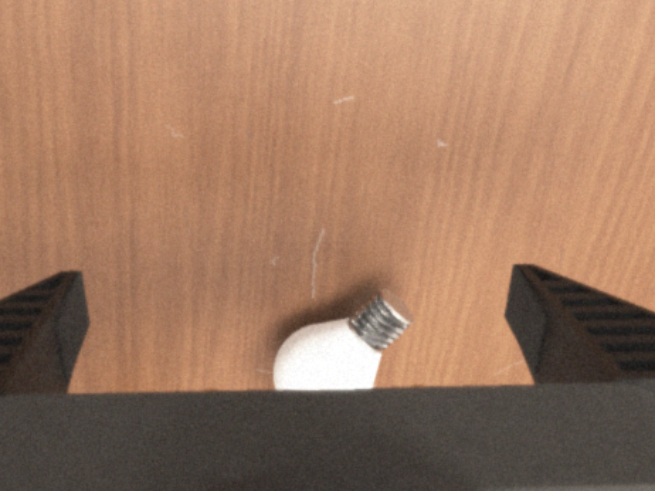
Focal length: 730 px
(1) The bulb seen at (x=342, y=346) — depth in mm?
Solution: Around 253 millimetres.
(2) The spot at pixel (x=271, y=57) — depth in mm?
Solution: Around 228 millimetres.
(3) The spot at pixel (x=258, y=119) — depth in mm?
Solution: Around 237 millimetres.
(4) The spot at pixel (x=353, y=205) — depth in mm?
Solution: Around 257 millimetres.
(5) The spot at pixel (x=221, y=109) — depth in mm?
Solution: Around 234 millimetres.
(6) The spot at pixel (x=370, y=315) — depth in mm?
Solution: Around 254 millimetres.
